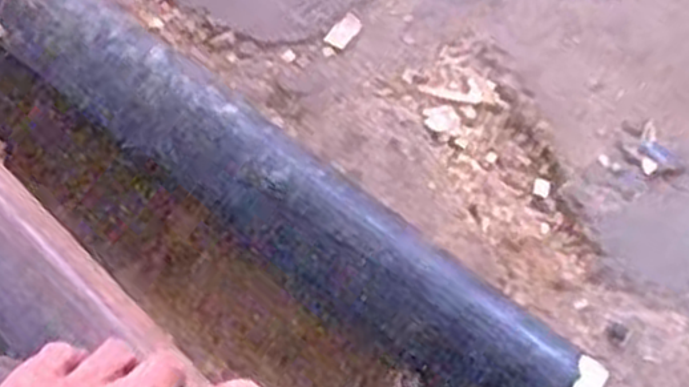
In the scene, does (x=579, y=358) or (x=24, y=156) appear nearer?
(x=579, y=358)

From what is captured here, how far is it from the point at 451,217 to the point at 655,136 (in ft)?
0.55

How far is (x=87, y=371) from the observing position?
18.60 inches

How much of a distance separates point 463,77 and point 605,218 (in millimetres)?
142

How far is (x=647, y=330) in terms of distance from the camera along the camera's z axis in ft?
2.26

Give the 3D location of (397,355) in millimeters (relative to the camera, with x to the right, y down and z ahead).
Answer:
(31, 98, 628)

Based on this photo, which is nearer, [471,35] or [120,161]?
[120,161]

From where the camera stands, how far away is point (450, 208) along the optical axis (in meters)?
0.71

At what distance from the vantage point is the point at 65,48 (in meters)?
0.66

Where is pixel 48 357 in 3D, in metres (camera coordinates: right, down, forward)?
(-0.140, 0.078, 0.479)

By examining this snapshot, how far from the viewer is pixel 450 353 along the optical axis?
61.8 cm

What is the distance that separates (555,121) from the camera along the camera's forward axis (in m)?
0.76

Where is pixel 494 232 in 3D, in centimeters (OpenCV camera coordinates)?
(10.1, 2.6, 71.1)

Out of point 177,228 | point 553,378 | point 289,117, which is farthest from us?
point 289,117

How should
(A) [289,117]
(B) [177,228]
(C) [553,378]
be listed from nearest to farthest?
1. (C) [553,378]
2. (B) [177,228]
3. (A) [289,117]

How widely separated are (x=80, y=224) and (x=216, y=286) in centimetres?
10.3

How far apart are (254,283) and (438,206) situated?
0.14 meters

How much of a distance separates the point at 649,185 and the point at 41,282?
421 mm

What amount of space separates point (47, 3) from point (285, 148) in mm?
190

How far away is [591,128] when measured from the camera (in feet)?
2.48

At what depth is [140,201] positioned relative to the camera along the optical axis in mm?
662

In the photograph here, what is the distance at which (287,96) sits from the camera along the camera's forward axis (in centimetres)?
73.6

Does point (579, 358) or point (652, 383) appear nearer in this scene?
point (579, 358)
